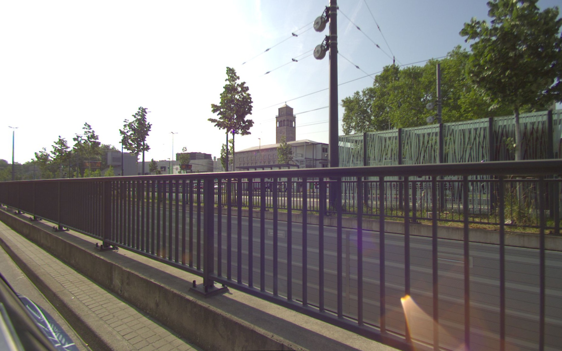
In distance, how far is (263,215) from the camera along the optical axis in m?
9.85

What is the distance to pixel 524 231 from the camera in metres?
5.46

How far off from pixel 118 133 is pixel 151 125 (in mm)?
2144

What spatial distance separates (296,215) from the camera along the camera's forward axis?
8.93 meters

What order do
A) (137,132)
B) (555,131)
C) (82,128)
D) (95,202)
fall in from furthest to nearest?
(82,128) → (137,132) → (555,131) → (95,202)

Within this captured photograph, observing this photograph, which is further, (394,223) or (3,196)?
(3,196)

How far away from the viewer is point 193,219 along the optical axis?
12.5 metres

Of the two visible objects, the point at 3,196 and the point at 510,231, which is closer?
the point at 510,231

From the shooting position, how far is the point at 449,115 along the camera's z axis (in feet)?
102

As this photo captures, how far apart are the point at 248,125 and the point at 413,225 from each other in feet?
26.5

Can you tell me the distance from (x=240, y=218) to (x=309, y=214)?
294 cm

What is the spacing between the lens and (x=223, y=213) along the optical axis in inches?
442

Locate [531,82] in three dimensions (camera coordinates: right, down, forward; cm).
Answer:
(571, -202, 655)

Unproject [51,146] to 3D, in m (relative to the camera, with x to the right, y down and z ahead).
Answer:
(-25.46, -3.03, 32.99)

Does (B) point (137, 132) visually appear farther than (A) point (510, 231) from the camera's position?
Yes

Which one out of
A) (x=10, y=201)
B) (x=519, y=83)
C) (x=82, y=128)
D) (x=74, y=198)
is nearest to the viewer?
(x=74, y=198)

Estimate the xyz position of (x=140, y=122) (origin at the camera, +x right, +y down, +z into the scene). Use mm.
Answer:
(-9039, -3319, 19378)

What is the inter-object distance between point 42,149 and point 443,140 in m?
48.3

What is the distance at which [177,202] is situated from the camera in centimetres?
1594

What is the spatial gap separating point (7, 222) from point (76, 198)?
6619 mm

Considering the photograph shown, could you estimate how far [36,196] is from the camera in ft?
23.6

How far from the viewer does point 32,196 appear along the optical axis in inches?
294

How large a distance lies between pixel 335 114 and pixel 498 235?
19.2ft
